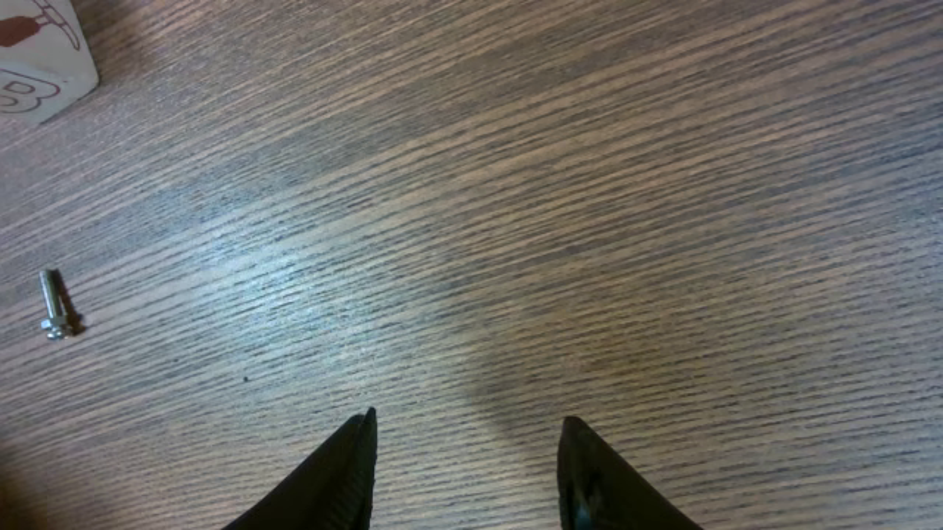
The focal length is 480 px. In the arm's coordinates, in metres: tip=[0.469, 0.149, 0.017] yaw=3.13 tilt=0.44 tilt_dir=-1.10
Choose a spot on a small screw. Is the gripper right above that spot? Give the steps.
Small screw: pixel (56, 326)
Spot straight below the gripper: (489, 397)
Gap right in the picture ≈ -0.139 m
Gap up in the picture ≈ 0.012 m
Picture right, in the arm's axes = (cos(yaw), sin(yaw)) = (cos(3.13), sin(3.13)) = (-1.000, 0.012)
Picture up, in the arm's axes = (-sin(yaw), cos(yaw)) = (-0.012, -1.000)
Move = gap right · picture right + gap up · picture up = -0.139 · (-1.000, 0.012) + 0.012 · (-0.012, -1.000) = (0.139, -0.014) m
Target = tip + move = (0.469, 0.149) + (0.139, -0.014) = (0.608, 0.135) m
Distance to move = √(0.139² + (-0.014)²) = 0.140 m
Lined up (within 0.02 m)? 0.140 ≥ 0.02, so no
